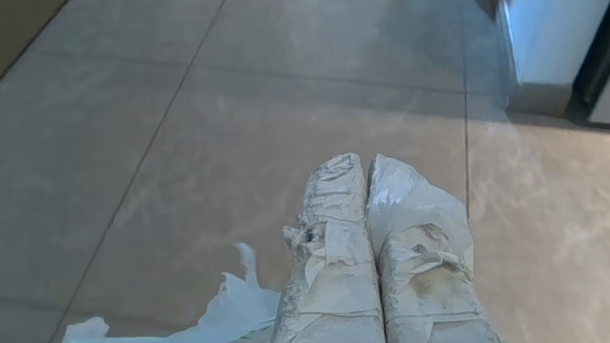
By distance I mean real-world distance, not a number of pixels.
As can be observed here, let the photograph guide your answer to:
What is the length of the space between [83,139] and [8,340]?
43.6cm

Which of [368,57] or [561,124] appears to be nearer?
[561,124]

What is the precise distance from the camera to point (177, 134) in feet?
3.58

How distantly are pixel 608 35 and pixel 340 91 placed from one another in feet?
1.74

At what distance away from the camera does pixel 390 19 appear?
4.464ft

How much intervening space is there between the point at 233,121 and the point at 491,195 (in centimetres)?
53.8

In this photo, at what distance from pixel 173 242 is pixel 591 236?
2.396ft

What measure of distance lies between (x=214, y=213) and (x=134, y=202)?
6.01 inches

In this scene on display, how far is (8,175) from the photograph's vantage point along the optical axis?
3.358 ft

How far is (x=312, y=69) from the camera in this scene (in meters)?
1.23

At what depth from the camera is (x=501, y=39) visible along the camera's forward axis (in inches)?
49.41

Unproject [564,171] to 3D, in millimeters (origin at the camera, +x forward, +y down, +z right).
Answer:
(996, -1, 502)

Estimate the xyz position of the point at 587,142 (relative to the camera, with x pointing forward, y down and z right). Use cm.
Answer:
(105.0, -5.9, 57.6)

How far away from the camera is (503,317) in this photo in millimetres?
791

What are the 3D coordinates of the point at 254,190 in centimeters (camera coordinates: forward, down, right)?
(98.4, 3.6, -9.4)

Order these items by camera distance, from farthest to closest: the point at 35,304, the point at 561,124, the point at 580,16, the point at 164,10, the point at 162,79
the point at 164,10, the point at 162,79, the point at 561,124, the point at 580,16, the point at 35,304

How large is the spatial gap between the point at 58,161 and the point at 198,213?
12.75 inches

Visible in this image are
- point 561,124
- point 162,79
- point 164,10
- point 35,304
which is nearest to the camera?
point 35,304

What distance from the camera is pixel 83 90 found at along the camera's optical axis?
119.5 cm

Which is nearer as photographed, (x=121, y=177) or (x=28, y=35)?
(x=121, y=177)

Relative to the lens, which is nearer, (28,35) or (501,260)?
(501,260)

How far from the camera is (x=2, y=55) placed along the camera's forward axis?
3.995ft

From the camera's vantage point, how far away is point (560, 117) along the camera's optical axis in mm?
1097
